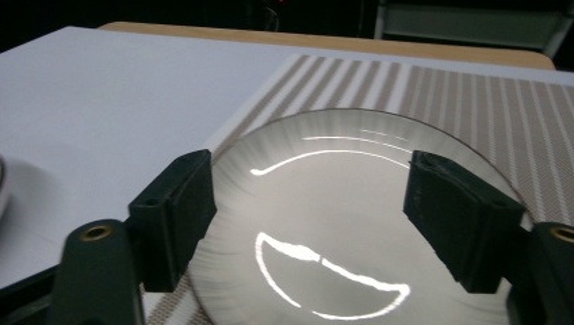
> Point to a plate.
(x=351, y=224)
> Distance of pixel (x=394, y=290) from camera < 7.9 cm? Yes or no?
no
